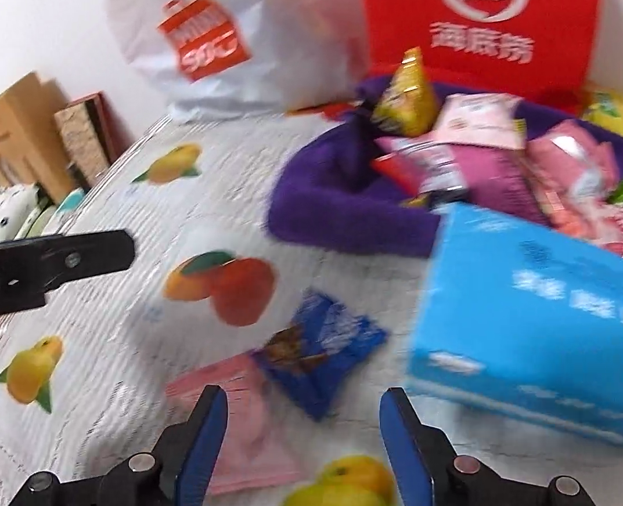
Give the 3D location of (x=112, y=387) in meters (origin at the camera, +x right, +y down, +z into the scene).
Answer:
(-0.128, 0.082, 0.191)

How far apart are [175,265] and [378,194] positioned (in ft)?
0.520

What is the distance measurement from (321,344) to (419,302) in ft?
0.217

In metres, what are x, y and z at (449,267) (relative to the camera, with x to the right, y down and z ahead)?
(0.058, 0.005, 0.144)

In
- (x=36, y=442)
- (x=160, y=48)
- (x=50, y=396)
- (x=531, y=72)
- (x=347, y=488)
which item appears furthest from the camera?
(x=160, y=48)

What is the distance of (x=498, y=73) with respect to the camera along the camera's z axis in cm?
28.5

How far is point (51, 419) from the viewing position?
176 mm

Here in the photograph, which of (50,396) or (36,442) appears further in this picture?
(50,396)

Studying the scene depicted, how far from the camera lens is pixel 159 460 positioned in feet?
0.223

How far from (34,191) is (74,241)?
1022 mm

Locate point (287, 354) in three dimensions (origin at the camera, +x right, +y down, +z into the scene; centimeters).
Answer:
(-1.2, 5.1, 17.4)

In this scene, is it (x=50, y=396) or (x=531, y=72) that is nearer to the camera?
(x=50, y=396)

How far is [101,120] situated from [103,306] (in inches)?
23.29

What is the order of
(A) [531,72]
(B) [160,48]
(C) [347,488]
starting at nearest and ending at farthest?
1. (C) [347,488]
2. (A) [531,72]
3. (B) [160,48]

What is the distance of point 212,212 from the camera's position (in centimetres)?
28.2

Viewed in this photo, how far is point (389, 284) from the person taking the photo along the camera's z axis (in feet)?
0.699

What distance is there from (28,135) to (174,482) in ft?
2.891

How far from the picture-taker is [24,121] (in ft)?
1.880

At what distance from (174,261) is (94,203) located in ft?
0.555

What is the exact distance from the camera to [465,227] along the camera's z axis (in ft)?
0.514

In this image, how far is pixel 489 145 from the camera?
0.185m

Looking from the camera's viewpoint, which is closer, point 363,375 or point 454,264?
point 454,264

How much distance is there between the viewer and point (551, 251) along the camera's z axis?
13.9cm
